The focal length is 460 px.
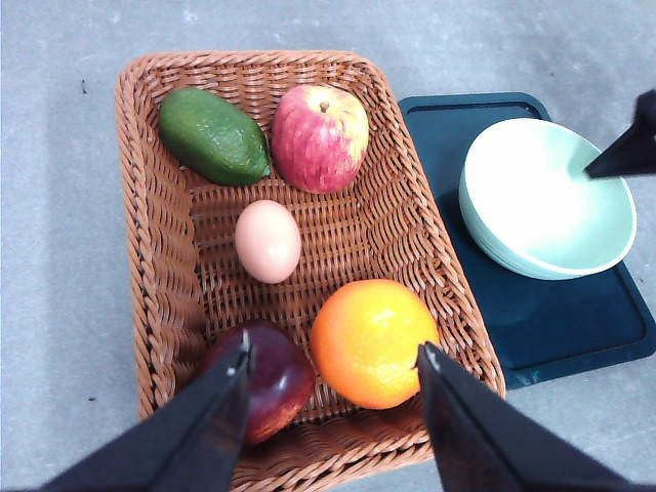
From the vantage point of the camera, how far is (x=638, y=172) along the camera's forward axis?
13.79 inches

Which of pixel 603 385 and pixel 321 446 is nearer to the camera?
pixel 321 446

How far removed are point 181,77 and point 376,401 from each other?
0.859 ft

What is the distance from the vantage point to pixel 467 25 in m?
0.525

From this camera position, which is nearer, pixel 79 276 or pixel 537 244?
pixel 79 276

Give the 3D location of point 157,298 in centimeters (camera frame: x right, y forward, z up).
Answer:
(-10.1, 25.6, -2.9)

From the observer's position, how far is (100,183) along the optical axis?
1.147 feet

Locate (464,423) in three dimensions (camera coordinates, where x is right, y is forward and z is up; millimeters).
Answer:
(24, 90, -35)

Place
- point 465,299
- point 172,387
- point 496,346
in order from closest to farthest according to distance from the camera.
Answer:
point 172,387 < point 465,299 < point 496,346

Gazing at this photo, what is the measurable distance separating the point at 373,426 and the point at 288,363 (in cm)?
6.7

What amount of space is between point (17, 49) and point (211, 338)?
30.3cm

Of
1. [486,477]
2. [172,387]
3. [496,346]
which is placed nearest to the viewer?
[486,477]

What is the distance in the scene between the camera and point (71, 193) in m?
0.341

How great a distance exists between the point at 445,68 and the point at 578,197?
0.192 meters

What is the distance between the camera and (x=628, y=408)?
0.353 m

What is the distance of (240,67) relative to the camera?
0.350 metres

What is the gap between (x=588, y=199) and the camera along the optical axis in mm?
393

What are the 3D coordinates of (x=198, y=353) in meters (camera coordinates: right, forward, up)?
(-0.088, 0.288, -0.067)

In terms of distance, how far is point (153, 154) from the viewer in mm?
315

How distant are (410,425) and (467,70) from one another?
0.376 metres

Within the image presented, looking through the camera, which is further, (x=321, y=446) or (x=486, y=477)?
(x=321, y=446)

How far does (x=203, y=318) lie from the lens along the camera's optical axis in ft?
1.008

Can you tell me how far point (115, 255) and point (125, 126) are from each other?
9.0 centimetres
